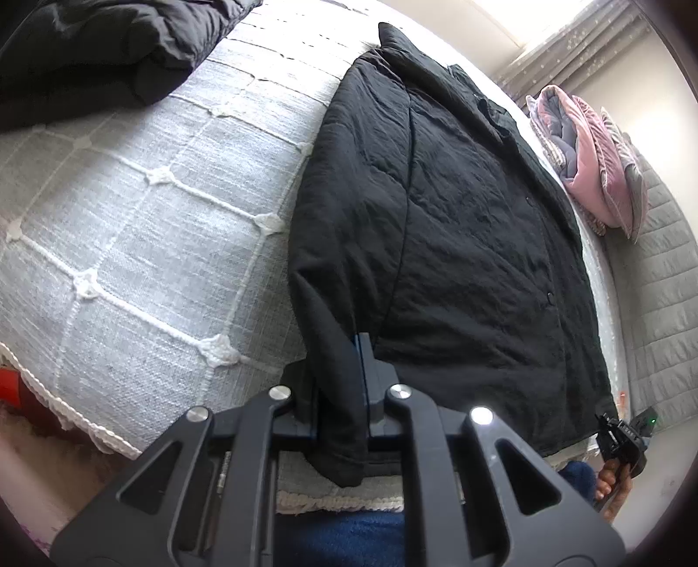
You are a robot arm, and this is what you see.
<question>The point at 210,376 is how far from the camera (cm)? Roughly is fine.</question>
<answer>10 cm.</answer>
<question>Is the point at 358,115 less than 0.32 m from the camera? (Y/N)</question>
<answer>Y.</answer>
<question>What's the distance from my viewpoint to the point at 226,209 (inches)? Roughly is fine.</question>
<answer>5 in.</answer>
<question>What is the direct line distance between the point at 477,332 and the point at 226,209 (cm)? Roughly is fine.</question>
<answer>16 cm.</answer>
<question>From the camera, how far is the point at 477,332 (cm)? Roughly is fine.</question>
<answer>15 cm.</answer>
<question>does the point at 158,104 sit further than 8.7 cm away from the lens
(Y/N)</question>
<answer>Y.</answer>
